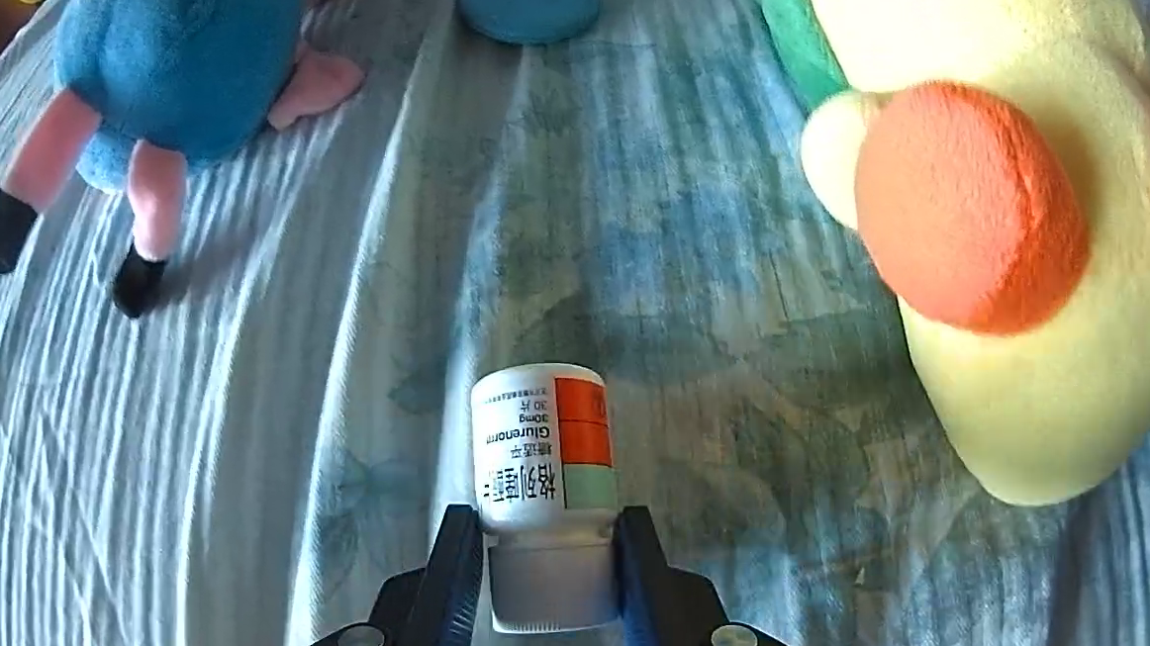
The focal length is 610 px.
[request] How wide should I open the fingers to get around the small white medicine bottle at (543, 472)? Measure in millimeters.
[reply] 26
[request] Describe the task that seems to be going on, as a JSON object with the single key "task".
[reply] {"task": "picking up or placing a small medicine bottle on a fabric-covered surface"}
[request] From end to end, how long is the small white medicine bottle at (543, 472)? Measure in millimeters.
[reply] 50
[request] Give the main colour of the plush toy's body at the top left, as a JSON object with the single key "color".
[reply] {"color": "blue"}
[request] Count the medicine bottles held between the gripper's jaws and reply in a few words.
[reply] One bottle
